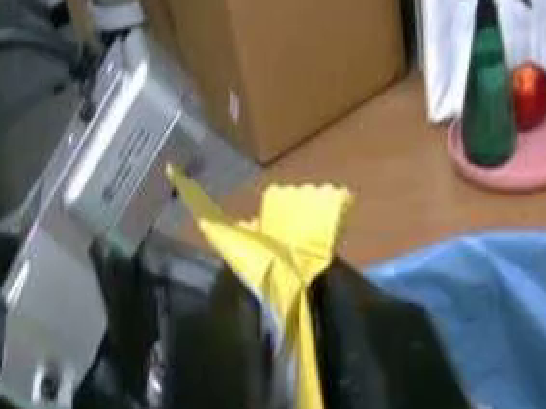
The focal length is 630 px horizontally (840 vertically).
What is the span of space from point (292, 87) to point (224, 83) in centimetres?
12.4

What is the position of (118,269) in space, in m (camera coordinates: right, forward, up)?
(-0.046, 0.181, -0.014)

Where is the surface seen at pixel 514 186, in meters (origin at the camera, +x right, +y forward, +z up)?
(0.337, 0.921, 0.017)

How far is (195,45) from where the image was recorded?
121.4cm

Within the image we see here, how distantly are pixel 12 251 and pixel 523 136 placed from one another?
958 millimetres

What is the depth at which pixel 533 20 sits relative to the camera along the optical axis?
0.99 m

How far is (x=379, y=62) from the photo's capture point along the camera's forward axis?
1.22 meters

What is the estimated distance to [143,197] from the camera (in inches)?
6.87

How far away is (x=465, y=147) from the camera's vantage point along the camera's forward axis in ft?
3.26

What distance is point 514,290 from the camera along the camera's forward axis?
206mm

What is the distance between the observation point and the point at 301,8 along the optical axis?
3.614 ft

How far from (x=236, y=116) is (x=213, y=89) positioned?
0.08 m

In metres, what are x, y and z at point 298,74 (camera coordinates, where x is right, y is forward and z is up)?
(0.039, 1.130, 0.169)

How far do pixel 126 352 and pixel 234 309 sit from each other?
2.95 inches

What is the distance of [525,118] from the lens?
1.00m

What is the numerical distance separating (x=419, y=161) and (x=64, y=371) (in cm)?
93.3

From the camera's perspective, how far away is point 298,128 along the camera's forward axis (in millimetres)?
1154

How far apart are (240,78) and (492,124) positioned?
0.41 m
